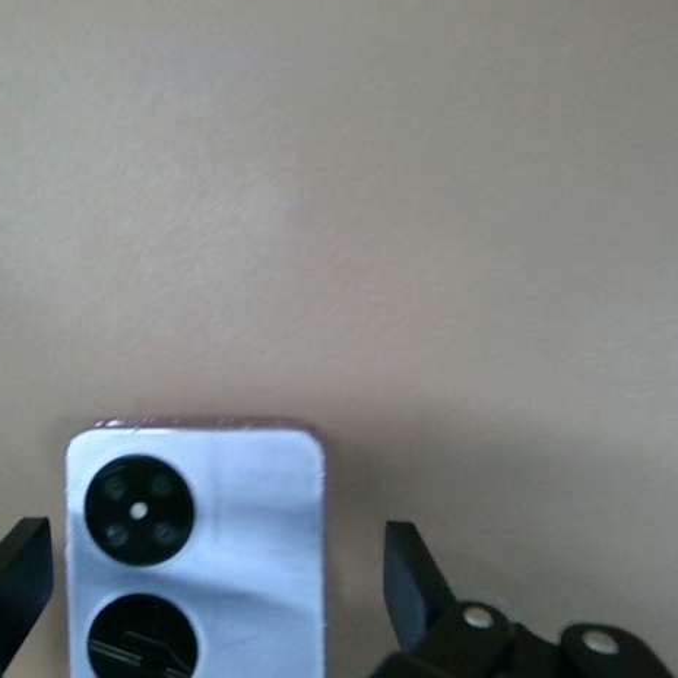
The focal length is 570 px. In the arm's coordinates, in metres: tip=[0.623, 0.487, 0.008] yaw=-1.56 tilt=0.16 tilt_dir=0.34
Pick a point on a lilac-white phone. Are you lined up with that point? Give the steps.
Lilac-white phone: pixel (197, 553)
Spot straight below the gripper: (223, 535)
Error right in the picture ≈ -0.006 m
Error up in the picture ≈ -0.002 m
Picture right, in the arm's axes = (cos(yaw), sin(yaw)) = (cos(-1.56), sin(-1.56)) = (0.011, -1.000)
Picture up, in the arm's axes = (-sin(yaw), cos(yaw)) = (1.000, 0.011)
Move = error right × picture right + error up × picture up = -0.006 × (0.011, -1.000) + (-0.002) × (1.000, 0.011) = (-0.002, 0.006) m
New position = tip + move = (0.623, 0.487) + (-0.002, 0.006) = (0.621, 0.493) m
Length of the move = √((-0.002)² + 0.006²) = 0.006 m
Lined up (within 0.02 m)? 0.006 < 0.02, so yes
